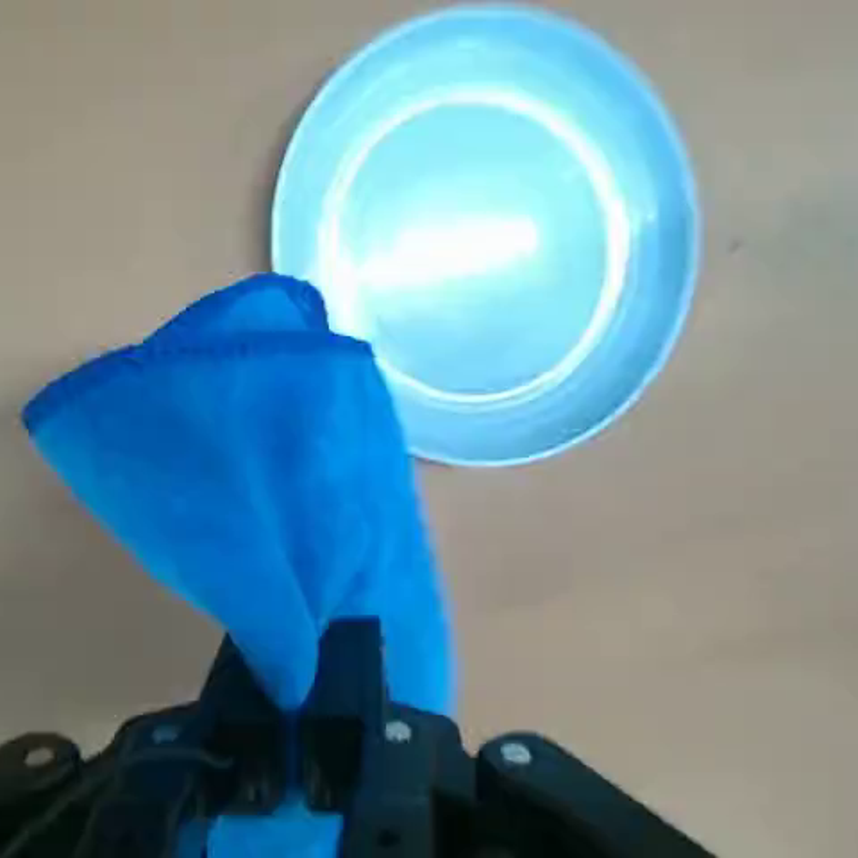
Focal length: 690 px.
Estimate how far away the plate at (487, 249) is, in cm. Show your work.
Physical span ≈ 19.7 cm
Edges: (363, 47), (633, 403)
Span in the image = √((633 - 363)² + (403 - 47)²) = 447 px
Distance = focal length × physical span / span in the image = 690 × 19.7 / 447 = 30.4 cm
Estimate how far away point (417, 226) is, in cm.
31.7
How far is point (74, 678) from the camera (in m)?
0.319
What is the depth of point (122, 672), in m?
0.323
